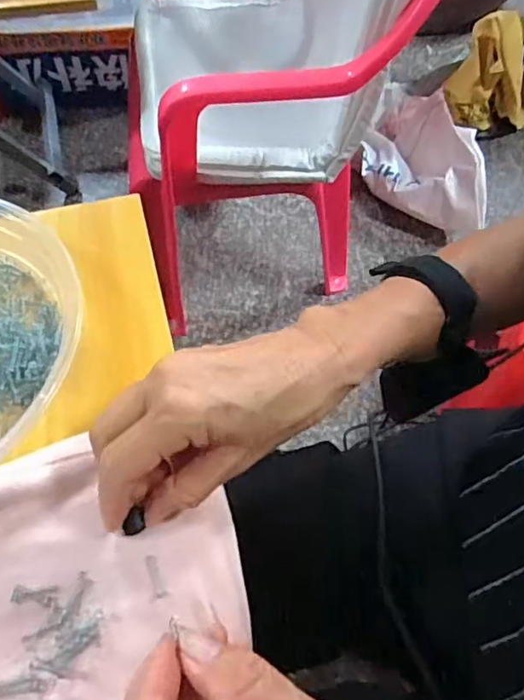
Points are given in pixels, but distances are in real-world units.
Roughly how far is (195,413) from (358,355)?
8.8 centimetres

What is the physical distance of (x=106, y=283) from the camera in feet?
1.274

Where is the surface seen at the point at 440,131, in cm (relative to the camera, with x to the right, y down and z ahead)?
(33.8, -41.4, 98.4)

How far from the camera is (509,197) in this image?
1.111 meters

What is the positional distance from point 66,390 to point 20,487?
6.0cm

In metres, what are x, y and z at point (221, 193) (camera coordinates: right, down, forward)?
(-0.053, -0.212, 0.725)

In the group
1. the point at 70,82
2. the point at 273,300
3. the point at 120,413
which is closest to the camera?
the point at 120,413

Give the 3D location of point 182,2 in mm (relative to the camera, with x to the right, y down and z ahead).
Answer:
(-124, -543, 805)

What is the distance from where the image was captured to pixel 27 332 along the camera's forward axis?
1.141 ft

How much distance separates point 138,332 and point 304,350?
0.133 meters

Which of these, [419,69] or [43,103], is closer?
[43,103]

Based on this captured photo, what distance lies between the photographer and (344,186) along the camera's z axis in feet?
2.946

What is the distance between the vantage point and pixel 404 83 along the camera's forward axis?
4.104ft

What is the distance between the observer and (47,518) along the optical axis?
314mm

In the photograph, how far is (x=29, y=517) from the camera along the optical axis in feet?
1.031

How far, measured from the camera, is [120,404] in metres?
0.279

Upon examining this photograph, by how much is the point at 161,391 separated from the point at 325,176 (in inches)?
20.46

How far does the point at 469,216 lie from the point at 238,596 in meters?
0.860

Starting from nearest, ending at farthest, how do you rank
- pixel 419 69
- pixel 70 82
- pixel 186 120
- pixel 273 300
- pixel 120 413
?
1. pixel 120 413
2. pixel 186 120
3. pixel 273 300
4. pixel 70 82
5. pixel 419 69

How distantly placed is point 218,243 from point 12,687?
85.0cm

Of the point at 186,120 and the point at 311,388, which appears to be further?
the point at 186,120

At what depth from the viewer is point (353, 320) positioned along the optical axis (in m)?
0.300

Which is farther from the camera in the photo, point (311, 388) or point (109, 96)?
point (109, 96)
